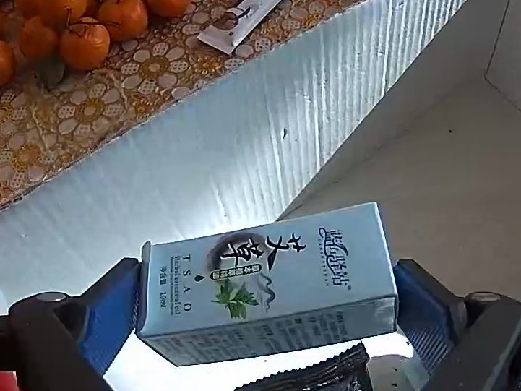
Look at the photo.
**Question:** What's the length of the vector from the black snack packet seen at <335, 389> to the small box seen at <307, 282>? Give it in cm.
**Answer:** about 8.7cm

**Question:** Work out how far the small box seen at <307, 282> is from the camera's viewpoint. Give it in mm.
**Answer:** about 132mm

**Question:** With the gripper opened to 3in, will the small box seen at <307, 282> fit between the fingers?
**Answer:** yes

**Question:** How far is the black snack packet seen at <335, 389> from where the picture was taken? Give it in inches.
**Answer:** about 7.6in

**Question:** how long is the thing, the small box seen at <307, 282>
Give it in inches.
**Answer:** about 2.6in

